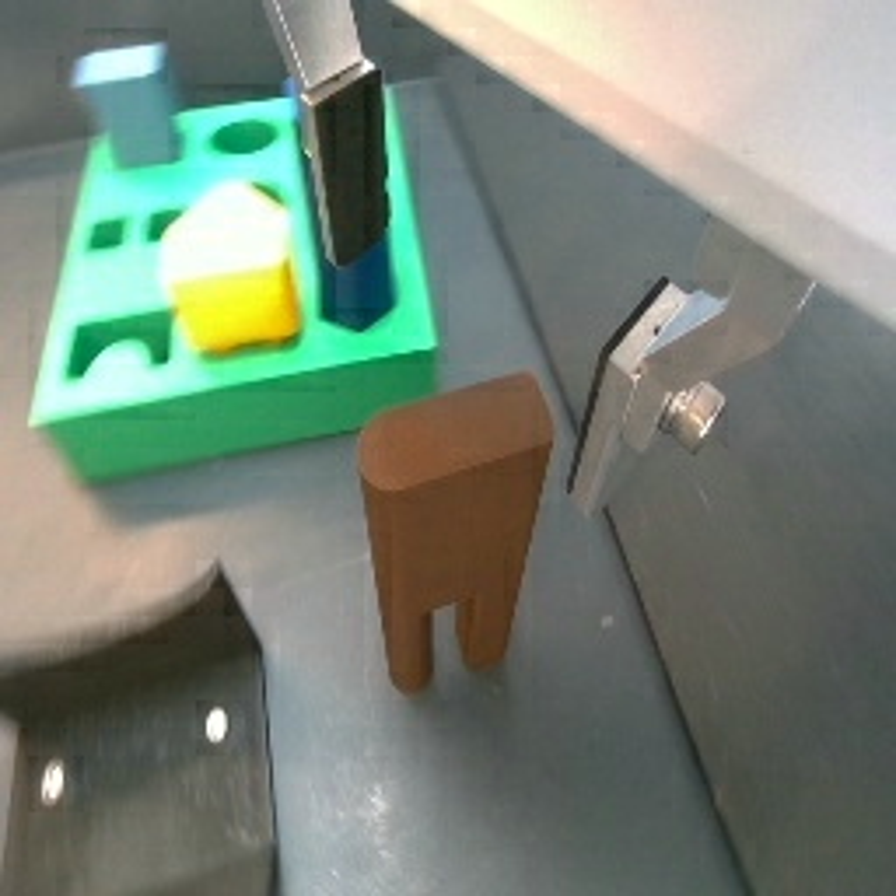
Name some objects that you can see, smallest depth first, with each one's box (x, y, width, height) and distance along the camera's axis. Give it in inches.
- brown two-pronged block: [357, 374, 196, 319], 6.7 in
- yellow block: [161, 182, 140, 172], 11.2 in
- green shape sorter board: [32, 94, 406, 386], 12.2 in
- dark blue block: [315, 217, 81, 115], 12.4 in
- light blue block: [70, 42, 108, 126], 14.7 in

